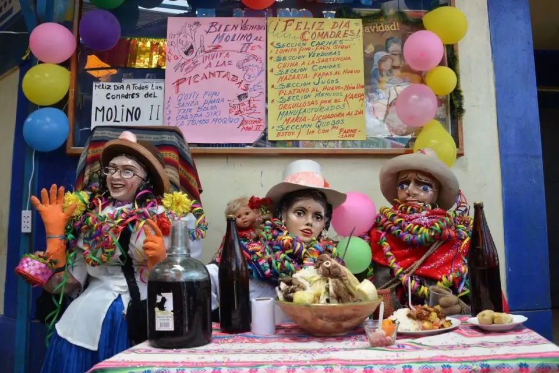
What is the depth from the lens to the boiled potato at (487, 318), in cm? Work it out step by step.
Edges: (476, 317), (494, 317)
Physical size across the view ≈ 4.8 cm
Size in the image = 494 − 476 = 18 px
Focal length ≈ 500 px
Distance = focal length × physical size / size in the image = 500 × 4.8 / 18 = 133.3 cm
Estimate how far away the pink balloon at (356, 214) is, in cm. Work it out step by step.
Edges: (332, 215), (376, 215)
Physical size across the view ≈ 20.1 cm
Size in the image = 376 − 332 = 44 px
Distance = focal length × physical size / size in the image = 500 × 20.1 / 44 = 228.4 cm
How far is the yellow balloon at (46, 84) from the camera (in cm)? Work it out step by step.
Edges: (21, 84), (69, 84)
Physical size across the view ≈ 24.3 cm
Size in the image = 69 − 21 = 48 px
Distance = focal length × physical size / size in the image = 500 × 24.3 / 48 = 253.1 cm
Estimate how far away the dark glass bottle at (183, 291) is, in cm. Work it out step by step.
Edges: (177, 220), (180, 348)
Physical size across the view ≈ 32.1 cm
Size in the image = √((180 − 177)² + (348 − 220)²) = 128 px
Distance = focal length × physical size / size in the image = 500 × 32.1 / 128 = 125.4 cm
